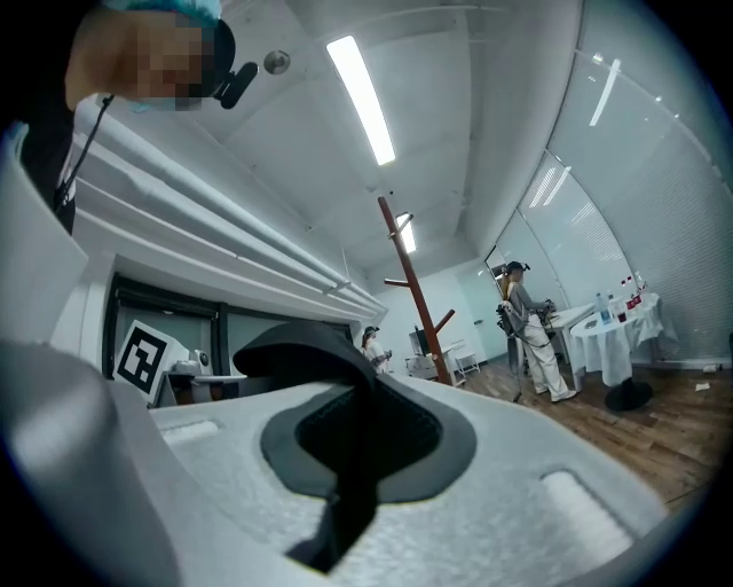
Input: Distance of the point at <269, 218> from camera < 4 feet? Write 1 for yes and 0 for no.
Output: 0
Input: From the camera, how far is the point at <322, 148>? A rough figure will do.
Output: about 6 feet
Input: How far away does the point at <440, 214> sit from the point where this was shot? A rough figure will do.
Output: about 12 feet
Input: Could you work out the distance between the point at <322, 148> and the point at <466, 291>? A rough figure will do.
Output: about 14 feet
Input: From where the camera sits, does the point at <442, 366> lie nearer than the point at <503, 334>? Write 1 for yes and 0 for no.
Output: 1
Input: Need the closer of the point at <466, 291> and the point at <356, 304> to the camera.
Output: the point at <356, 304>
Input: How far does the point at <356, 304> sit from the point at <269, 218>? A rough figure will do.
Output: about 7 feet
